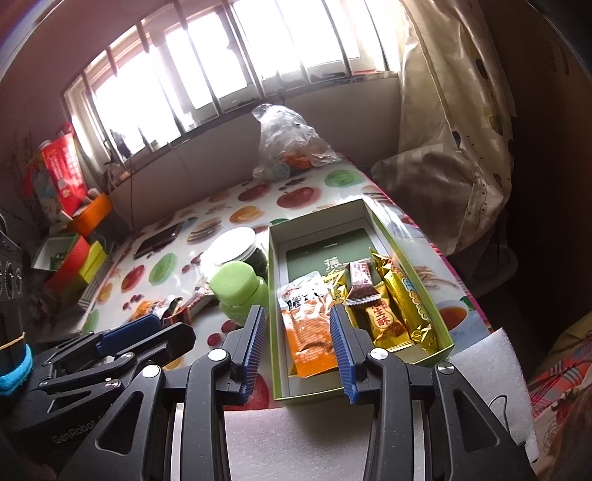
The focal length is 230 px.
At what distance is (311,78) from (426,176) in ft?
1.477

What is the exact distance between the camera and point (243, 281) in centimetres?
22.7

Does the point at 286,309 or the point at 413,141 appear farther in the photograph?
the point at 413,141

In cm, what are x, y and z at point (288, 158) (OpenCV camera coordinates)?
(-1.6, -23.7, 54.8)

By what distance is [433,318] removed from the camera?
0.542ft

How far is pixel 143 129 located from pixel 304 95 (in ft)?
1.779

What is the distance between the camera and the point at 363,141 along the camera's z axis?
0.647 metres

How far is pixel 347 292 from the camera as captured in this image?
22.8cm

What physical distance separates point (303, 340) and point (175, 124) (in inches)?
29.04

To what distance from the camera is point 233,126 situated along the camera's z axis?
599 millimetres

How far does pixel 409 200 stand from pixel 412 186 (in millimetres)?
43

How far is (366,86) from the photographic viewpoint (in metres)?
0.547

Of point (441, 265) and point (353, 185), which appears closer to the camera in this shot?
point (441, 265)

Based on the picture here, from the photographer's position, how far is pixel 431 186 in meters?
0.511

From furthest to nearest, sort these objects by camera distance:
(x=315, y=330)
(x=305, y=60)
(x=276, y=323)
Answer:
(x=305, y=60)
(x=276, y=323)
(x=315, y=330)

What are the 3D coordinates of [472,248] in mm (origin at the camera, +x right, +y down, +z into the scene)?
(495, -9, 496)

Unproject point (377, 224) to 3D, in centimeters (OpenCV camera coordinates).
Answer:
(10.9, -3.6, 28.4)

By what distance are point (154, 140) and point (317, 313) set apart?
2.543ft

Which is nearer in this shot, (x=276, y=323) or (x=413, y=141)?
(x=276, y=323)

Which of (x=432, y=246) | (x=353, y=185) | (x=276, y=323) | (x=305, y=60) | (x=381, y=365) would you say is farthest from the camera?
(x=305, y=60)

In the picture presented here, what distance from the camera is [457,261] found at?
51.3cm

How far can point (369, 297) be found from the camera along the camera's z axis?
0.209 m

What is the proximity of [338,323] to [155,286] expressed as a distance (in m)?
0.418
